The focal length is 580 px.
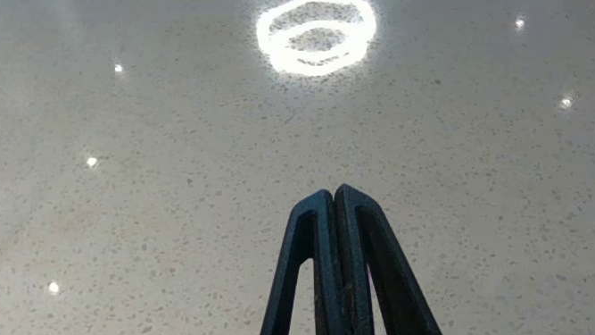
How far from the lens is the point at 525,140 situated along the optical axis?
400 mm

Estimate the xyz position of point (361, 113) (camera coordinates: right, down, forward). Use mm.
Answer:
(48, -39, 441)

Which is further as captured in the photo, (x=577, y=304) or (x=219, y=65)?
(x=219, y=65)

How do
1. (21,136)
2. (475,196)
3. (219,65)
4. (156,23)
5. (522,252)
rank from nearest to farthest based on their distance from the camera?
(522,252), (475,196), (21,136), (219,65), (156,23)

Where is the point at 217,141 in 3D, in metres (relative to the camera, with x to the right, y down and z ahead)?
(-0.060, -0.018, 0.434)

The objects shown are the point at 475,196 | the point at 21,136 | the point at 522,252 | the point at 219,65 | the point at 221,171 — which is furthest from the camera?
the point at 219,65

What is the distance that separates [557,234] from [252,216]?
7.36 inches

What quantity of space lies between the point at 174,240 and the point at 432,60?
26.0 cm

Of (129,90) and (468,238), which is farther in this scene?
(129,90)

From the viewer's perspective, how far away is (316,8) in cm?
56.5

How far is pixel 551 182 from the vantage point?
369mm

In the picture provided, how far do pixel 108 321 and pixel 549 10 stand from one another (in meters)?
0.45

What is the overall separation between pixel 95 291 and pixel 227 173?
0.398ft

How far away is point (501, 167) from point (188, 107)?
24.4 centimetres

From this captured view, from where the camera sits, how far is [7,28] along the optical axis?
604mm

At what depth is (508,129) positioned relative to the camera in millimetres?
410

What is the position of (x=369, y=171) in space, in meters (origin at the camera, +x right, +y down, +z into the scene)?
(0.049, 0.004, 0.394)

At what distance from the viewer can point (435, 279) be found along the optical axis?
1.057ft

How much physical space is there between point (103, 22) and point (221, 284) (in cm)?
36.6

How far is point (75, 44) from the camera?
56.4 centimetres

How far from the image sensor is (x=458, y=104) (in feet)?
1.44

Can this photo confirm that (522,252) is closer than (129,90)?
Yes

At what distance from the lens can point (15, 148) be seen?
0.45 metres
